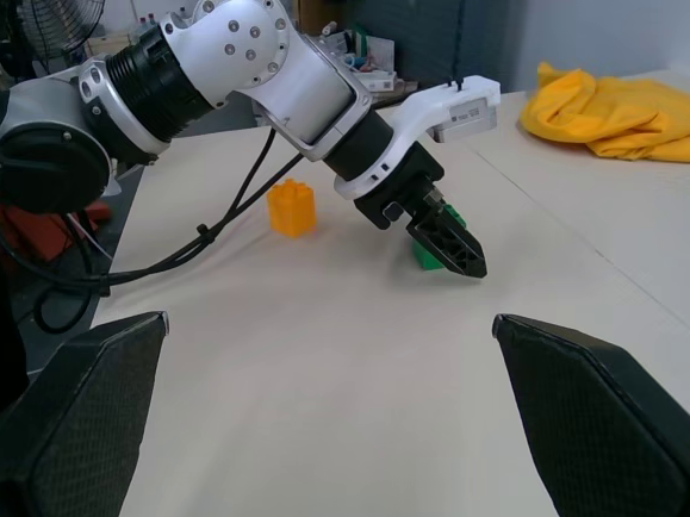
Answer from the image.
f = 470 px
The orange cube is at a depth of 40.2cm.
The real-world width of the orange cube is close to 4.1cm.
